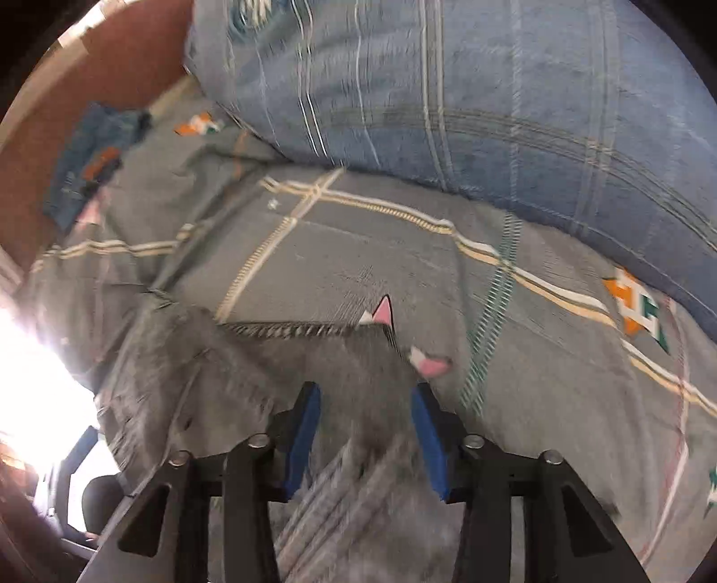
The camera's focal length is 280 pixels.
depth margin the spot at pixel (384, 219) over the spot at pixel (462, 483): 19.6 cm
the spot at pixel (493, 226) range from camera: 22.6 cm
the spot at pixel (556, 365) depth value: 16.3 cm
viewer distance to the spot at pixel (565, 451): 13.4 cm
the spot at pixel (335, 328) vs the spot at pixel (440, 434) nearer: the spot at pixel (440, 434)
